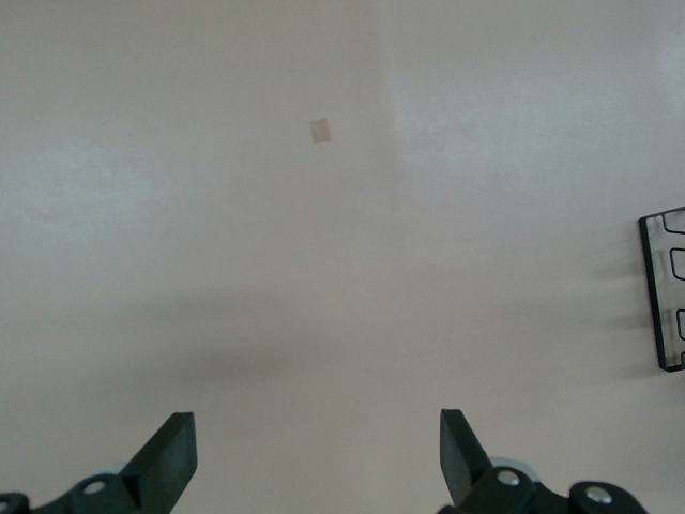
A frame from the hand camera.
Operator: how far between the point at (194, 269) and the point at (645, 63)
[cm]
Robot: ~66.3 cm
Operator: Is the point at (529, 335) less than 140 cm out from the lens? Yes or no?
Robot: Yes
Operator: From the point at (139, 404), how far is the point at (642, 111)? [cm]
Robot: ~80.9 cm
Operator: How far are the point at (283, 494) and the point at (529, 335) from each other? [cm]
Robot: ~43.2 cm
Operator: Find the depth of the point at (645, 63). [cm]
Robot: ~54.0 cm
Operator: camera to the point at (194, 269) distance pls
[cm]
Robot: ~57.6 cm
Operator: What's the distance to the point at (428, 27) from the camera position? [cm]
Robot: ~53.5 cm
